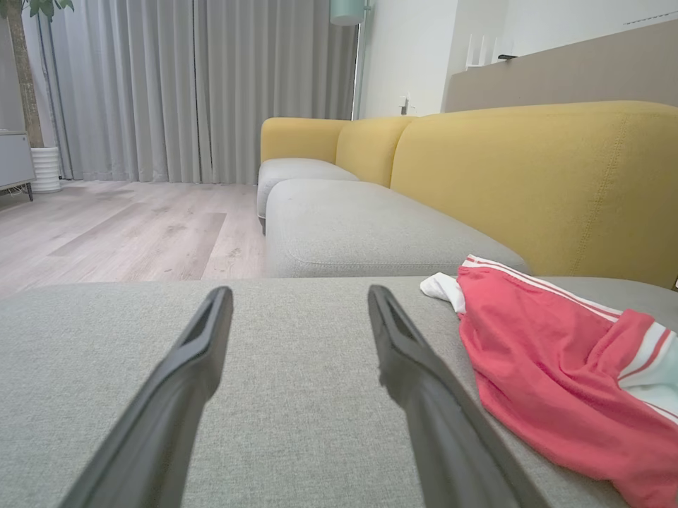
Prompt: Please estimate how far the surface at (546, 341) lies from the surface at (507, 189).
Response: 75.2 cm

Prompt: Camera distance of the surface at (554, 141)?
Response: 82.8 cm

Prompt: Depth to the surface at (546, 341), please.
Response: 29.0 cm

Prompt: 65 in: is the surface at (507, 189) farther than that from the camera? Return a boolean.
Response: False

